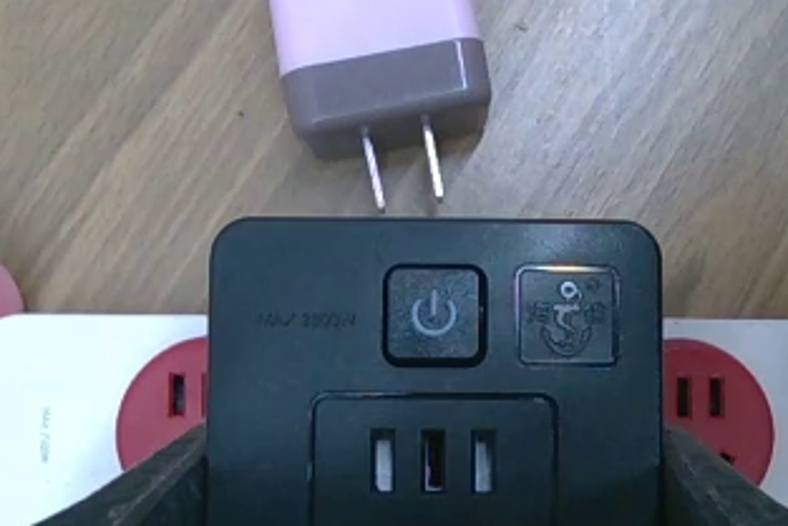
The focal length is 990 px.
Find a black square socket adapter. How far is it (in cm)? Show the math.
Position in the image: (436, 426)
Opposite edges: (207, 447), (660, 447)
Apparent span = 660 - 207 = 453 px
Actual span: about 5.7 cm
Distance from the camera = focal length * actual span / apparent span = 990 * 5.7 / 453 = 12.5 cm
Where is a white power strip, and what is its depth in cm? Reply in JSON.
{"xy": [46, 376], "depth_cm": 18.5}
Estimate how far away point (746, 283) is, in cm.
22.2
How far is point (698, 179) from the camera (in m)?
0.222
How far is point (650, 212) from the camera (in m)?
0.222
